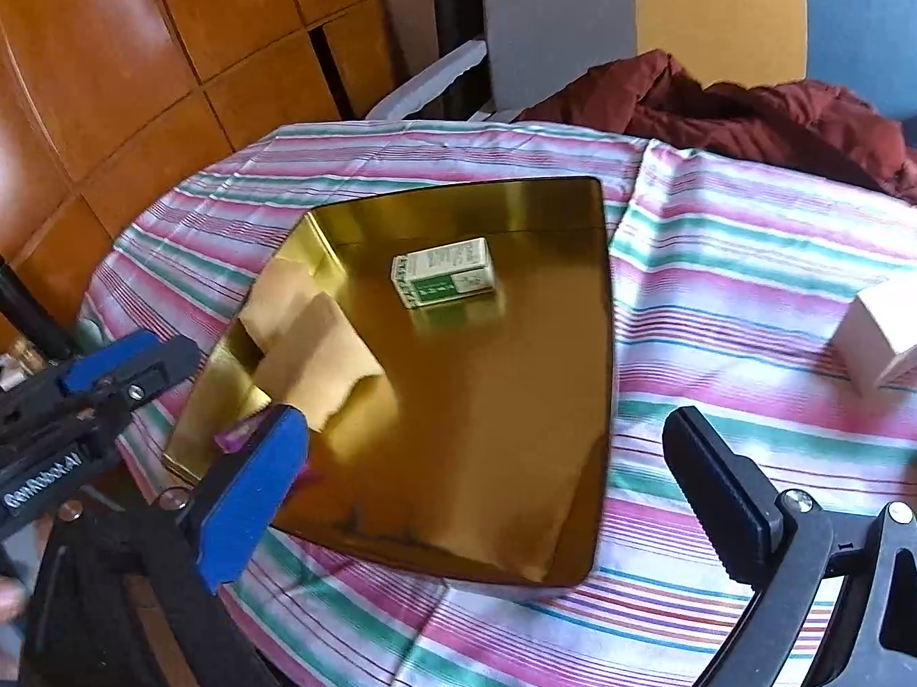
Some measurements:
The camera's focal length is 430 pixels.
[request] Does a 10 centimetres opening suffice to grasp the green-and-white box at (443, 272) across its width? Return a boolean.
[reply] True
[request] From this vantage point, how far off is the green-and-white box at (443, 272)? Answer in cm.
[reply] 31.3 centimetres
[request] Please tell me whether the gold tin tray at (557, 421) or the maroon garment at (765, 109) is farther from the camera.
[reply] The maroon garment
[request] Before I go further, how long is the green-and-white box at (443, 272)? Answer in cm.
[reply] 7.7 centimetres
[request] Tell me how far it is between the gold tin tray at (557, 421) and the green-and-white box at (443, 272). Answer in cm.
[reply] 13.5 centimetres
